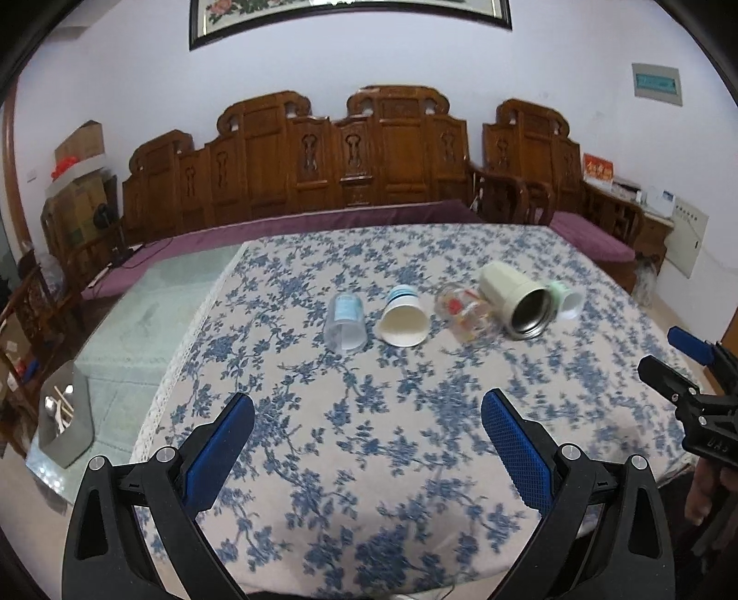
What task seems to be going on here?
Probably picking up or righting the tipped cups
The table near <415, 416> is how far from the camera (centimeters)? Just the number.
31.5
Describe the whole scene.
A table with a blue floral cloth stands in a living room, with several cups and containers lying on their sides in a row on it. Behind it is a long carved wooden sofa with purple cushions, against a white wall with a framed picture. Black gripper jaws with blue pads reach in from the bottom, and another gripper is held at the right edge.
Based on this photo, what's the distance between point <218, 510> and point <145, 340> (centimeters)? Just the number.
41.3
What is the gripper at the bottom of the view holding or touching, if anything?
Nothing; its jaws are open and empty
